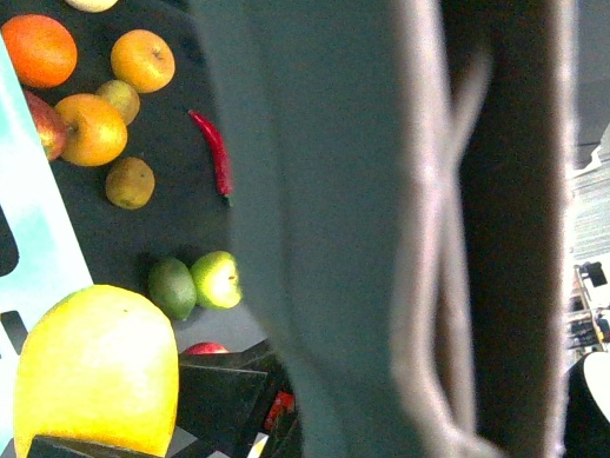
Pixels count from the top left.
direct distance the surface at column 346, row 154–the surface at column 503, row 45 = 2.4 centimetres
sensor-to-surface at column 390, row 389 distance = 6.2 centimetres
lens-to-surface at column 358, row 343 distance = 6.2 centimetres
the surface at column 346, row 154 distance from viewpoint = 5.4 centimetres
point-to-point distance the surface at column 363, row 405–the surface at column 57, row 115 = 53.1 centimetres
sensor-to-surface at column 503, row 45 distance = 5.6 centimetres
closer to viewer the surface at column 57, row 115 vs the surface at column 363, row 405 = The surface at column 363, row 405
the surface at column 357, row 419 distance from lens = 6.9 centimetres
